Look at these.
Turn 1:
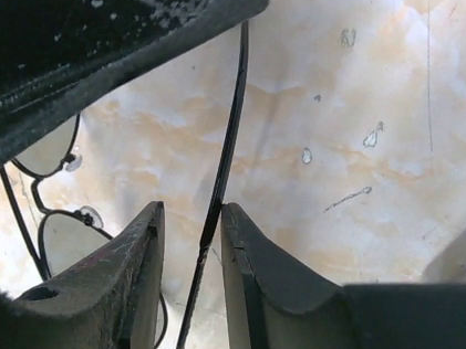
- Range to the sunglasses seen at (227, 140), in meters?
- 0.176 m
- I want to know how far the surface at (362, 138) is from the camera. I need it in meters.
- 0.164 m
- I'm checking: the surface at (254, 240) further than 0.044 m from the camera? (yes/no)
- yes
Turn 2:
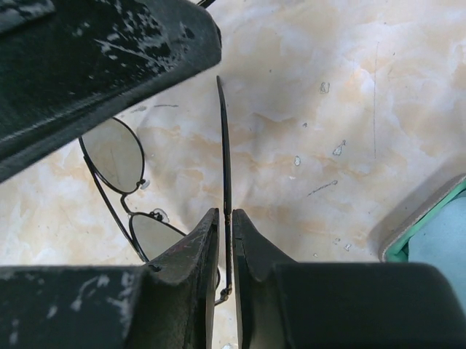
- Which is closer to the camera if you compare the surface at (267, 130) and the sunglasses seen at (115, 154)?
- the surface at (267, 130)
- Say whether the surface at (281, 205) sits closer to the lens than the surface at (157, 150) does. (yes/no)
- yes
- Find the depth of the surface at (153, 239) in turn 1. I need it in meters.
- 0.117 m
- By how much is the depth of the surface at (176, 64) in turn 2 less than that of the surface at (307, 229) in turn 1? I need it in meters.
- 0.103 m
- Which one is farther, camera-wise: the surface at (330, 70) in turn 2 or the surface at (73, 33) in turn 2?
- the surface at (330, 70) in turn 2
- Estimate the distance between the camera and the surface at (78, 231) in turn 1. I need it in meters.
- 0.193 m
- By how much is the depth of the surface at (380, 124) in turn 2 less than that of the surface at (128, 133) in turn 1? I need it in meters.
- 0.024 m
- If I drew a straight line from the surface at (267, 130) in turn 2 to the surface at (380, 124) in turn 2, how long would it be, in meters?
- 0.065 m
